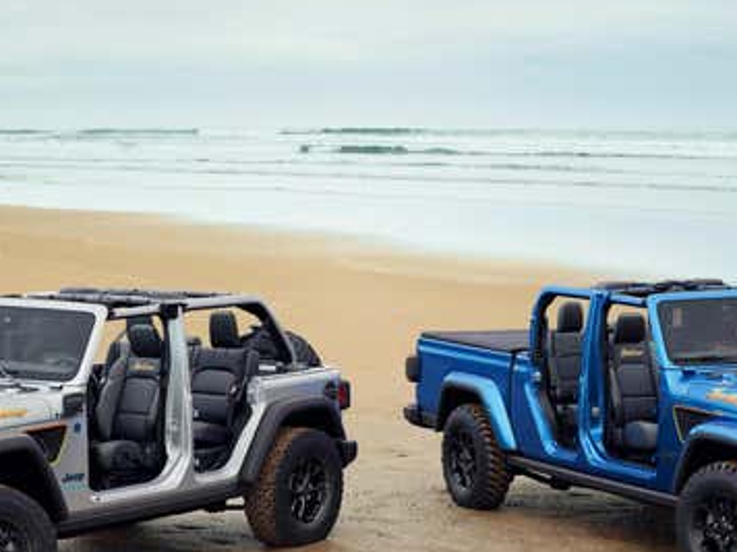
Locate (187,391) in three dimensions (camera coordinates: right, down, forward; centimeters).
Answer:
(-109, 70, 973)

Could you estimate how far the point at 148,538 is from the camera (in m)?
10.7

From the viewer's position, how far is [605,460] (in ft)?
35.0

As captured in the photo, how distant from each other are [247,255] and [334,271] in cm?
306

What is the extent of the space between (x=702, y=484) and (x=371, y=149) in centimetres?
6635

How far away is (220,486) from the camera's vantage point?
9.96m

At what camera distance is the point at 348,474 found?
13013 mm

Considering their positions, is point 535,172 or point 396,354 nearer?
point 396,354

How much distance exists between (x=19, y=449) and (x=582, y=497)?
208 inches

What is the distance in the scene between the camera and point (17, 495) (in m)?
8.42

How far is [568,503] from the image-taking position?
39.9 ft

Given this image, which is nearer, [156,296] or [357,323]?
[156,296]

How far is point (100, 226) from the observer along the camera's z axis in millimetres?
35208

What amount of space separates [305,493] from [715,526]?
2.66 metres

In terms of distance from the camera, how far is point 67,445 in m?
8.91

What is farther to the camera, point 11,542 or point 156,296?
point 156,296

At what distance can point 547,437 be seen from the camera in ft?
36.7

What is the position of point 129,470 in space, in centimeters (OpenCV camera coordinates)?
(-141, 115, 956)

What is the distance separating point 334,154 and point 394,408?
5737cm

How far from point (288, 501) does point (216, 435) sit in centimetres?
63

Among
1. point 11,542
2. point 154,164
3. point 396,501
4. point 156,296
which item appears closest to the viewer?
point 11,542

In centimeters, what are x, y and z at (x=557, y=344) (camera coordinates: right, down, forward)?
(135, 49, 1157)

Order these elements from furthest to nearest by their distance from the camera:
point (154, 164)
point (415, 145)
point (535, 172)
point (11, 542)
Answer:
point (415, 145)
point (154, 164)
point (535, 172)
point (11, 542)
